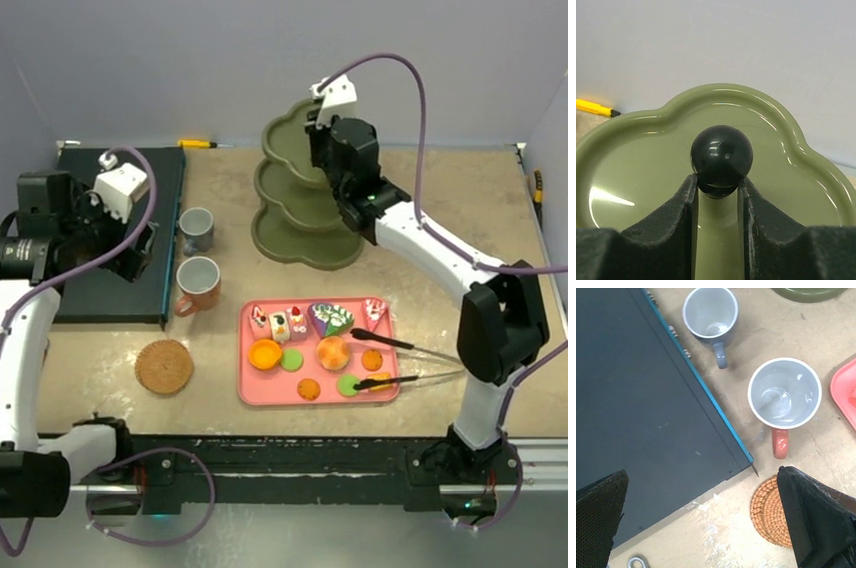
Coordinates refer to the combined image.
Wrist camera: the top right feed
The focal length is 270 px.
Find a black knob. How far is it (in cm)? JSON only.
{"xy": [722, 155], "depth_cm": 12.5}
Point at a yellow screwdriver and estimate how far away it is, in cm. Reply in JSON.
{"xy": [595, 107], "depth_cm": 53.0}
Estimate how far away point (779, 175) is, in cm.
19.2
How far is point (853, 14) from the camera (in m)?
0.316
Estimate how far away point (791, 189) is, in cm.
18.8
